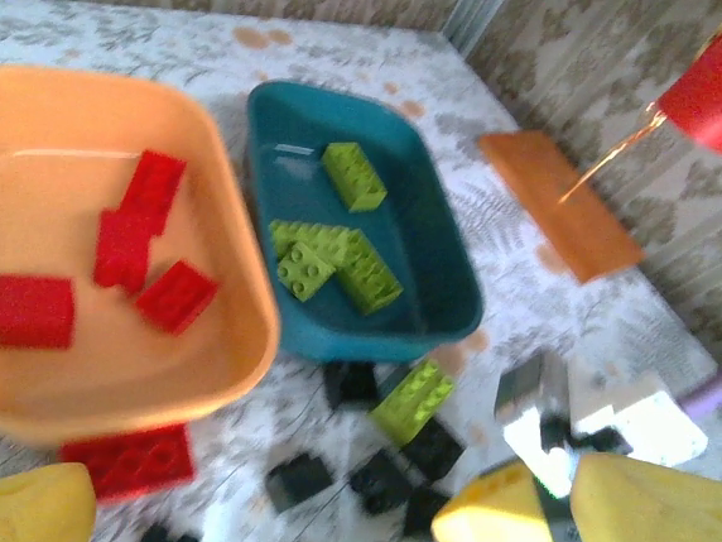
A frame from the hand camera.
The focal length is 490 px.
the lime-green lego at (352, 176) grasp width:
4.0 cm
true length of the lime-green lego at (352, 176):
7.2 cm
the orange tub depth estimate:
34.7 cm
